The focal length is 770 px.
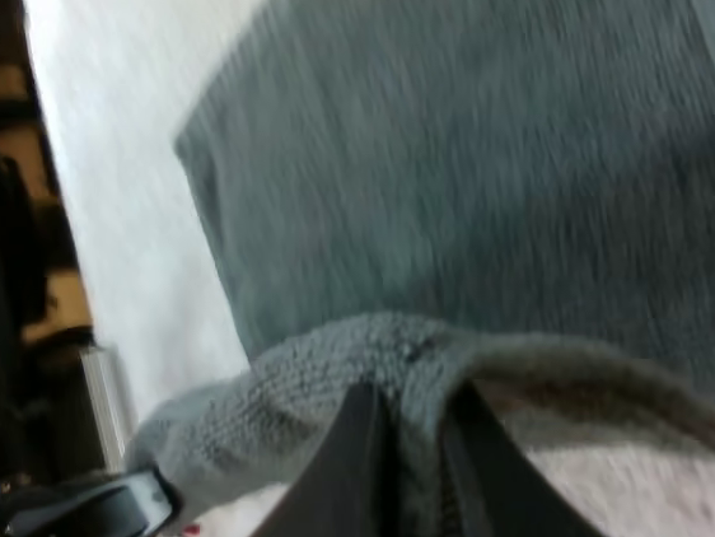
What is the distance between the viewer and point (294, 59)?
0.283 m

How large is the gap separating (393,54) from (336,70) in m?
0.033

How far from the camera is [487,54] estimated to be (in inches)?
7.86

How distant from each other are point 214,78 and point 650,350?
23.7 cm

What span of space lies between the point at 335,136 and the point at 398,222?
0.143 ft

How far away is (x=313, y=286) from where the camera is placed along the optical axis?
30.5cm

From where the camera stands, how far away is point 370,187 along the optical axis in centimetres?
25.7

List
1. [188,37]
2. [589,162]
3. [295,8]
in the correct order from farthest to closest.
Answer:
[188,37] > [295,8] > [589,162]

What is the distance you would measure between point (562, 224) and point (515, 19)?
0.051 metres

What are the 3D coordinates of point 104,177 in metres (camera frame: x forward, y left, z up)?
(0.533, 0.171, 0.062)

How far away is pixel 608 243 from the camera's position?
17.9cm

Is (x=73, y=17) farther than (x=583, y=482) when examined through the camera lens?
Yes

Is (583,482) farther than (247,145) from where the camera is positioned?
No

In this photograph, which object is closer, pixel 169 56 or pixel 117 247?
pixel 169 56

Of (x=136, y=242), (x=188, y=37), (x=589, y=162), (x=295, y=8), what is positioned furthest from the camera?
(x=136, y=242)

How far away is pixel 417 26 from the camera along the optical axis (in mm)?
221

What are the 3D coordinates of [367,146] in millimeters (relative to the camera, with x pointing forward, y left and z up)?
(255, -3, 40)

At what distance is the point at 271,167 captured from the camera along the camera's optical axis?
0.316 meters

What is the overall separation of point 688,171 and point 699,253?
0.017 meters

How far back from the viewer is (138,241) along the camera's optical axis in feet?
1.641

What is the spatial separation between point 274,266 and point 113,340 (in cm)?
33.1

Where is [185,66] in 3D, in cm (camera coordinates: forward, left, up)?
(37.0, 8.2, 9.6)

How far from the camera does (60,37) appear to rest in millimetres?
546
